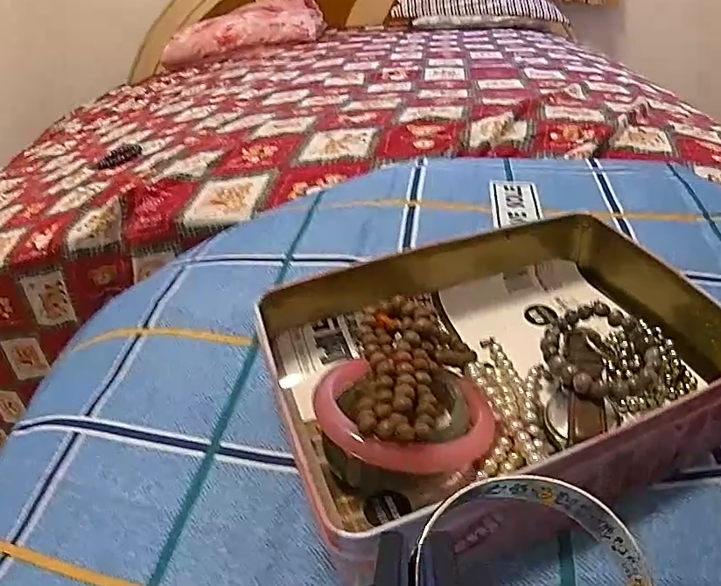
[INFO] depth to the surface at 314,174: 54.6cm
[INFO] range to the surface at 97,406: 26.2cm
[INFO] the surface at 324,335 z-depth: 28.4cm
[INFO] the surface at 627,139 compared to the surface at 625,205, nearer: The surface at 625,205
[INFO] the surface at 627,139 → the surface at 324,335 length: 45.1cm
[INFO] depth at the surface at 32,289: 59.5cm
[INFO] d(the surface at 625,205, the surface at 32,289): 65.4cm
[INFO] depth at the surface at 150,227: 55.0cm
